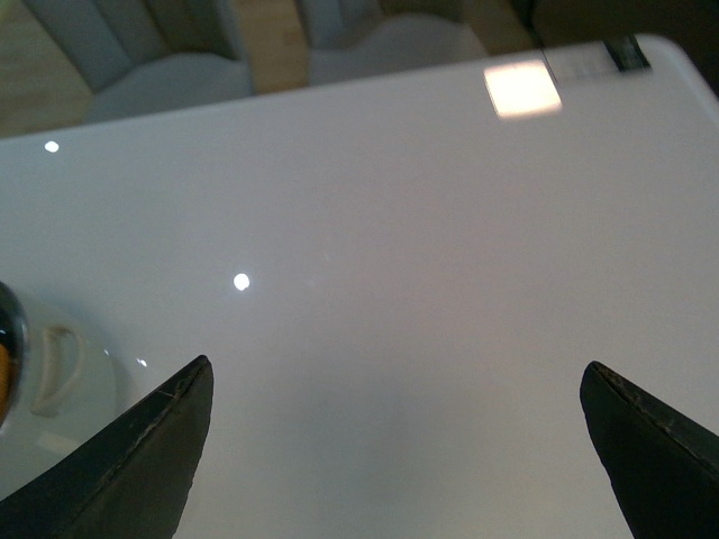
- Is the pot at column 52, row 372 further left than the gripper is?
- yes
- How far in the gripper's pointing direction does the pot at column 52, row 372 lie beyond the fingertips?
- about 19.1 centimetres
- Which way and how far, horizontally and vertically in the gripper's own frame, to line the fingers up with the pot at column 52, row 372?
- left 25.5 centimetres; down 17.5 centimetres
